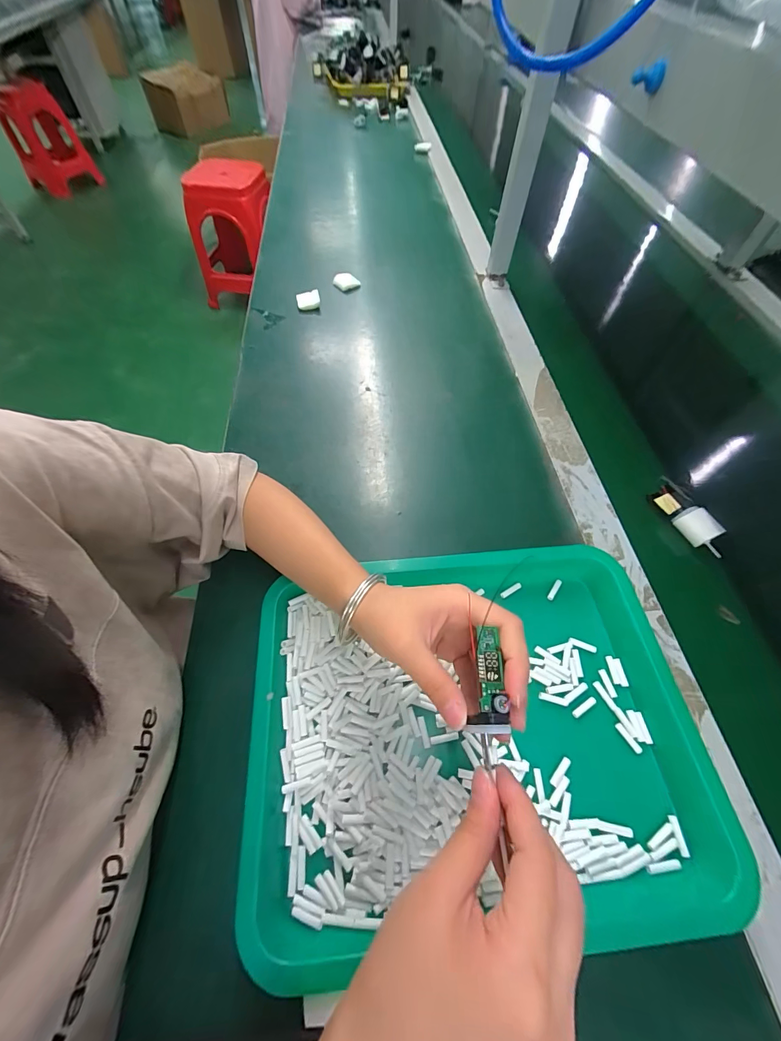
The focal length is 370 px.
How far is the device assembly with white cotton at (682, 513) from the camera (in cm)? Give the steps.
Edge pixels: (658, 490), (721, 556)
True size ≈ 10.3 cm
Size in the image = sqrt((721 - 658)^2 + (556 - 490)^2) = 91 px
Distance from the camera = focal length * true size / size in the image = 370 * 10.3 / 91 = 41.9 cm
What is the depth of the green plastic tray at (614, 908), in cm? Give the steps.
Edge pixels: (240, 864), (780, 864)
True size ≈ 43.1 cm
Size in the image = 780 - 240 = 540 px
Distance from the camera = focal length * true size / size in the image = 370 * 43.1 / 540 = 29.5 cm
